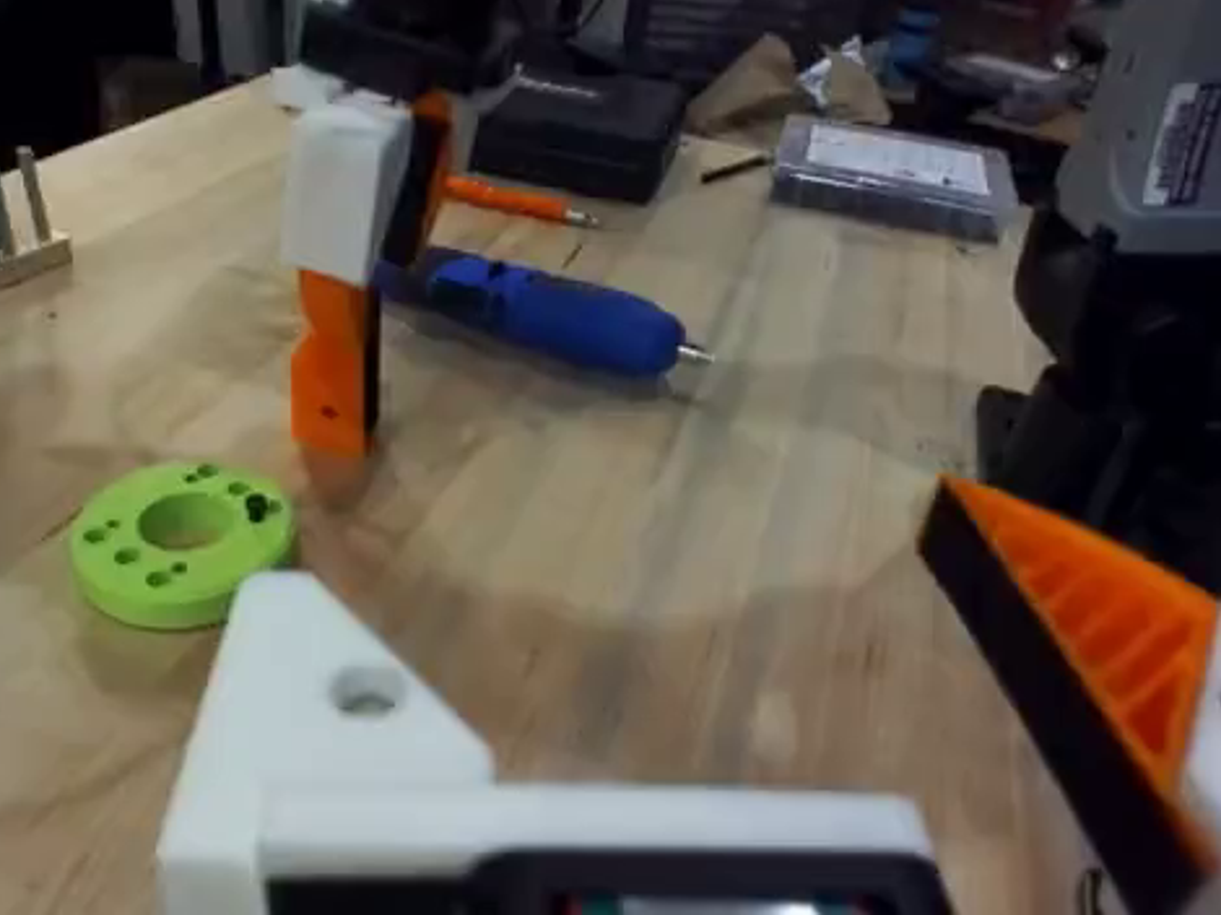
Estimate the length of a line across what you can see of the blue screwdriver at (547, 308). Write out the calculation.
True size ≈ 4.5 cm
Edge pixels: (536, 352), (555, 277)
Apparent size = sqrt((555 - 536)^2 + (352 - 277)^2) = 77 px
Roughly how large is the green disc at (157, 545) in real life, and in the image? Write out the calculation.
True size ≈ 8.5 cm
Edge pixels: (71, 545), (292, 545)
Apparent size = 292 - 71 = 221 px
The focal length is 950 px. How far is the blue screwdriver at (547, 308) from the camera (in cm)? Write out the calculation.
Distance = focal length * true size / apparent size = 950 * 4.5 / 77 = 55.5 cm
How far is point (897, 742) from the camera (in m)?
0.36
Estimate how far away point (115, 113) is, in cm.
240.9
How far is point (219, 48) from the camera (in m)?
2.62
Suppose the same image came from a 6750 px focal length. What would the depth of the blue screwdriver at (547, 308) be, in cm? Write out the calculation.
Distance = focal length * true size / apparent size = 6750 * 4.5 / 77 = 394.5 cm
